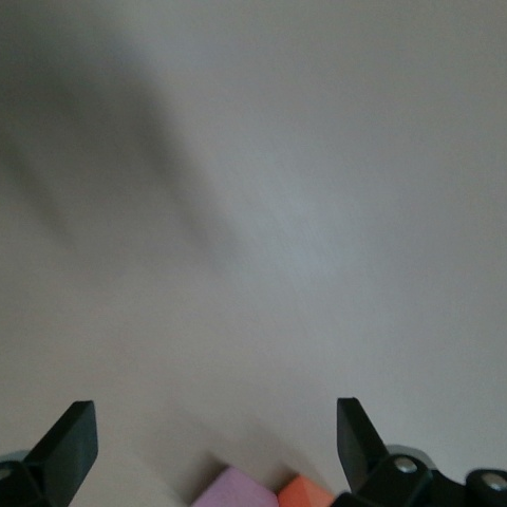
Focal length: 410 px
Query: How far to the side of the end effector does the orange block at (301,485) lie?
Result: right: 6.5 centimeters
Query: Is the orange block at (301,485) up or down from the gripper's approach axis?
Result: down
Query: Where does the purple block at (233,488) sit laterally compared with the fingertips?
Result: right: 0.3 centimeters
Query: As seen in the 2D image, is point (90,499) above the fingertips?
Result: no
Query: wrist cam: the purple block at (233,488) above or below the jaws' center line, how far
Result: down: 18.0 centimeters
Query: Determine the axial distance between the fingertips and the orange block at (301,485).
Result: 19.2 centimeters
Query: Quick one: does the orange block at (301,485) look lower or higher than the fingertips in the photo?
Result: lower
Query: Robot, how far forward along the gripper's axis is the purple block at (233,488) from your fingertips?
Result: 19.3 centimeters
